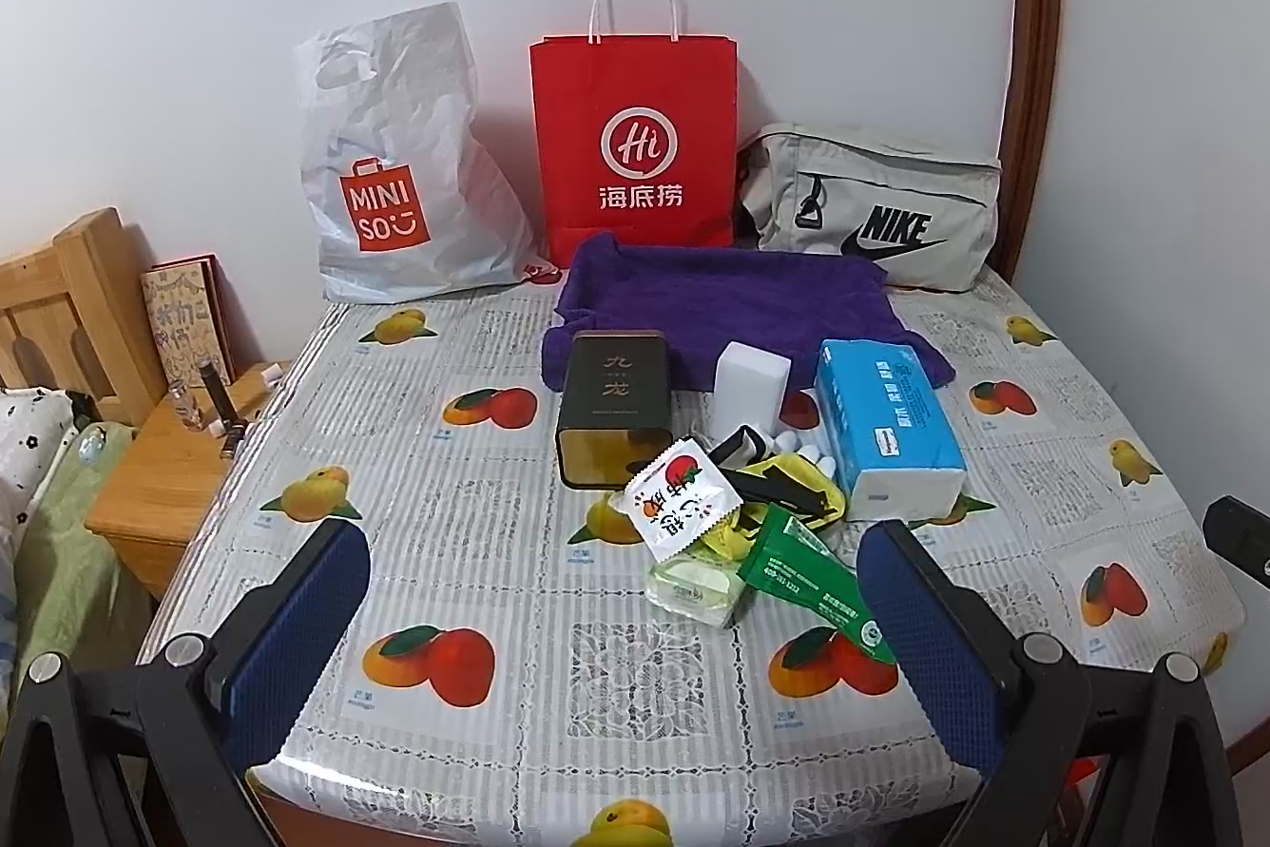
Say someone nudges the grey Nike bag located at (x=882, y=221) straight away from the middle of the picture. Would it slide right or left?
Right
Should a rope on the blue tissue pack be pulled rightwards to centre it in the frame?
No
